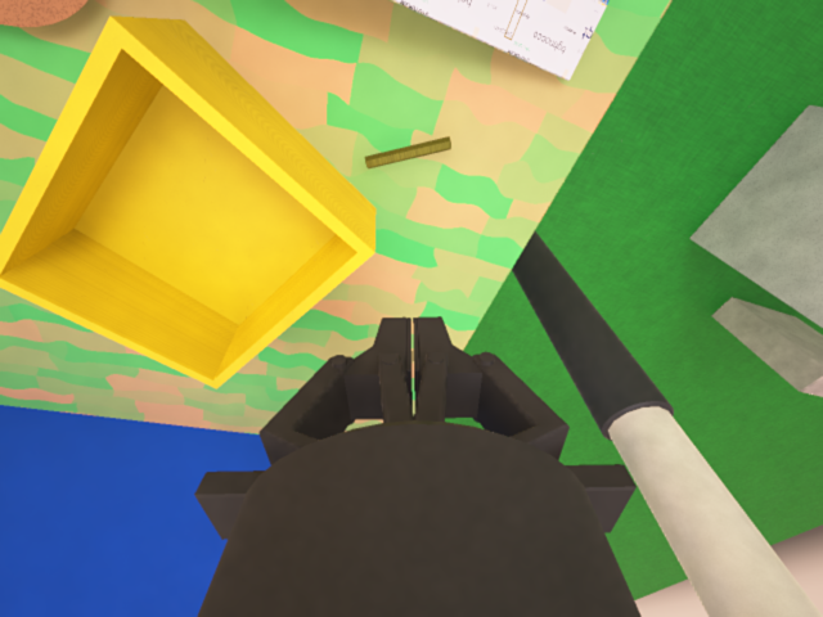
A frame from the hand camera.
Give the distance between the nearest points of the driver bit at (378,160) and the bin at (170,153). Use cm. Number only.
1.8

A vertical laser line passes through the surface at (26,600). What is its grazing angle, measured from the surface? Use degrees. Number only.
0

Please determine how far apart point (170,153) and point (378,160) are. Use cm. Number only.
13.7

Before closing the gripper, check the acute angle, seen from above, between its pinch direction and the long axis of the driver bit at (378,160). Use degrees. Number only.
11

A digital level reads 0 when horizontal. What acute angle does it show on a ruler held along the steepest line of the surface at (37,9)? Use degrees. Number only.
24

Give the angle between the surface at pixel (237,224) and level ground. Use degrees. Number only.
0

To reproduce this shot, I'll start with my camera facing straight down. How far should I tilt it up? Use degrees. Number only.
39

